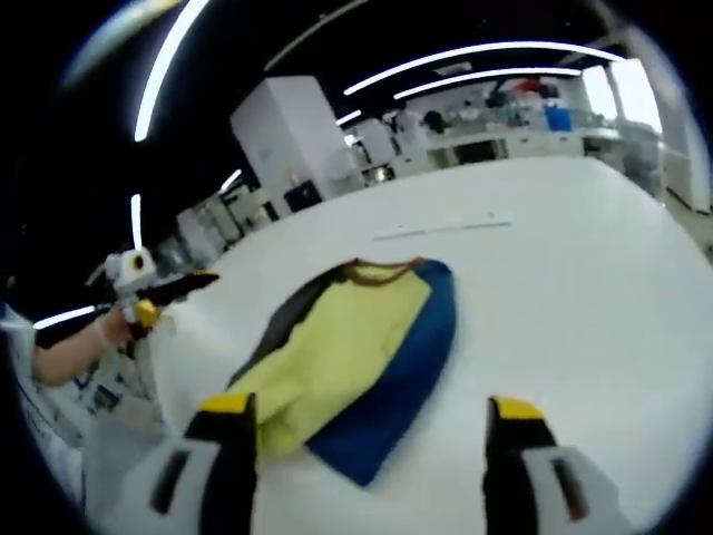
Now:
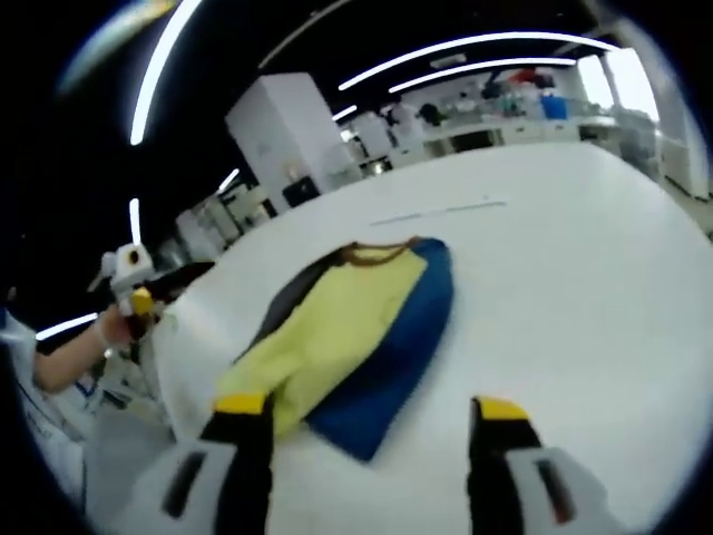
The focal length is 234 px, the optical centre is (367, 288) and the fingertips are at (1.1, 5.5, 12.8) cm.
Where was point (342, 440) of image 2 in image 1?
[342, 466]
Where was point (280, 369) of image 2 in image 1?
[281, 392]
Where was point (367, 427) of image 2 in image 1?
[367, 455]
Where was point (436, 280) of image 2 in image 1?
[439, 307]
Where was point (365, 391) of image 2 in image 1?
[369, 420]
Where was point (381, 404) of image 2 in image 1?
[384, 433]
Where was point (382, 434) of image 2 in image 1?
[381, 462]
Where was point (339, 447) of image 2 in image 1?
[339, 472]
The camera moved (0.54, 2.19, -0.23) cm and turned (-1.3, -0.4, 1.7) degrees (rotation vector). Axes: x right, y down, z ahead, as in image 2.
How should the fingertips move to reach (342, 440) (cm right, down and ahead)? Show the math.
Same point in image 1: (342, 466)
Lens distortion: too large to triangulate
Depth by eye ≈ 14.2 cm
Right of the camera ≈ -1.8 cm
Down from the camera ≈ 11.0 cm
Offset = (right, down, depth) − fingertips = (-1.8, 11.0, 14.2) − (1.1, 5.5, 12.8) = (-2.9, 5.5, 1.4) cm
Would the fingertips close on that exact spot? no
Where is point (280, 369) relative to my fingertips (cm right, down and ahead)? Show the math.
Same point in image 1: (281, 392)
Lens distortion: too large to triangulate
Depth by eye ≈ 18.1 cm
Right of the camera ≈ -7.5 cm
Down from the camera ≈ 6.9 cm
Offset = (right, down, depth) − fingertips = (-7.5, 6.9, 18.1) − (1.1, 5.5, 12.8) = (-8.6, 1.4, 5.3) cm
Would the fingertips close on that exact spot? no
